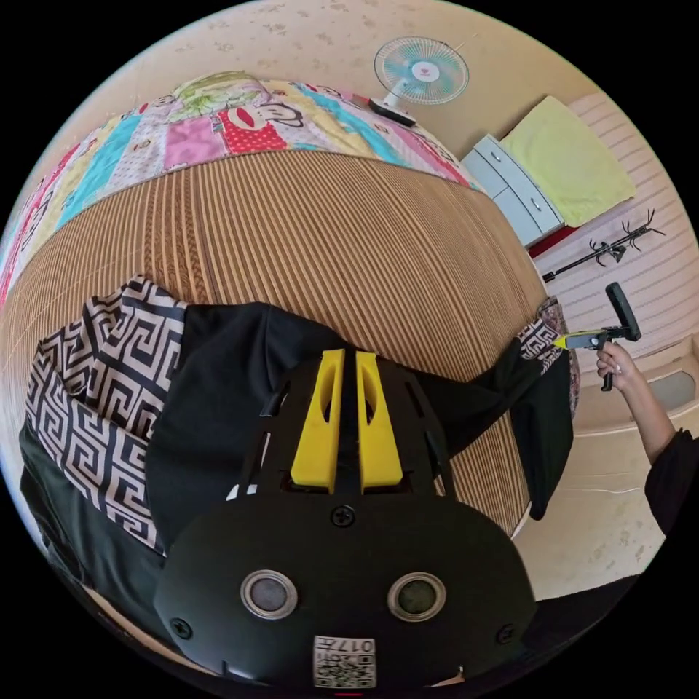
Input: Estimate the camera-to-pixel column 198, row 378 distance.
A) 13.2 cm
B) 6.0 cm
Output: A)
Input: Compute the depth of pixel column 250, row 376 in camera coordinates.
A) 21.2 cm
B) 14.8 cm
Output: B)
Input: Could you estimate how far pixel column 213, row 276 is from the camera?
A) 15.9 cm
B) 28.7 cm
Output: A)
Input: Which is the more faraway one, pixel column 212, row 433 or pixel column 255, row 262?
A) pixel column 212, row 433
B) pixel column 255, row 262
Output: B)
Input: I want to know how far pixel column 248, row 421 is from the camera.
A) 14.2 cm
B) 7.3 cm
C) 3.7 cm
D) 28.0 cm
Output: A)
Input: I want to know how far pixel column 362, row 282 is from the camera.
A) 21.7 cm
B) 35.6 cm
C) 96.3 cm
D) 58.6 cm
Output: A)
